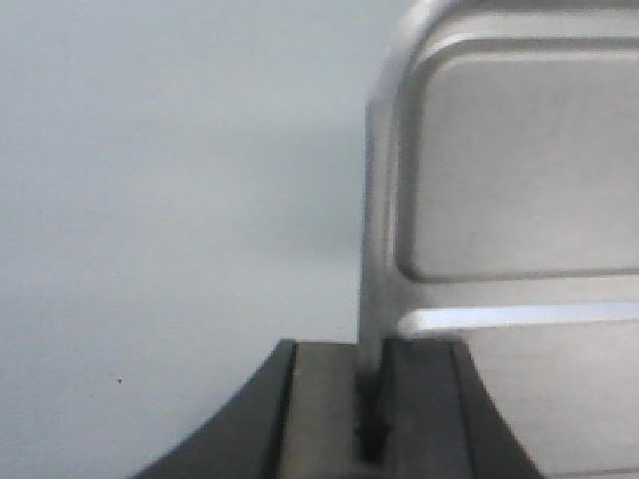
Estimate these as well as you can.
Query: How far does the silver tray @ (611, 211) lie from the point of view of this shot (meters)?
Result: 0.132 meters
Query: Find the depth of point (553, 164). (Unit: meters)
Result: 0.125 meters
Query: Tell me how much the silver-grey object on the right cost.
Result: I can't tell its price from the photo.
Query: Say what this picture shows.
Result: A blurry, silver-grey tray-like object with a rounded corner sits on the right over a pale bluish-grey surface, with dark gripper fingers at the bottom.
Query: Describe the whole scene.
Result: A pale bluish-grey surface fills the left side of the view, with a small dark speck near the lower left. On the right is a silver-grey object with a raised rim and recessed sections, partly cut off by the edge of the photo. Dark gripper fingers reach in from the bottom, and much of the image is blurry.
